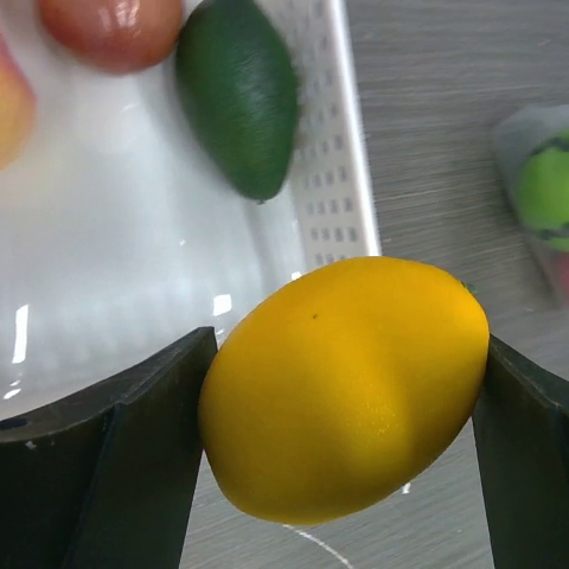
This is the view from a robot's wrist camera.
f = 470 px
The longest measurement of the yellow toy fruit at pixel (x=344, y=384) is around 3.1 inches.
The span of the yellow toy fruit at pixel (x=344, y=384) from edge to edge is 2.2 inches.
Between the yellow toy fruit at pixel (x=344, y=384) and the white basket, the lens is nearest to the yellow toy fruit.
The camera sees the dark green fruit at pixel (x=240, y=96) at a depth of 8.4 inches.
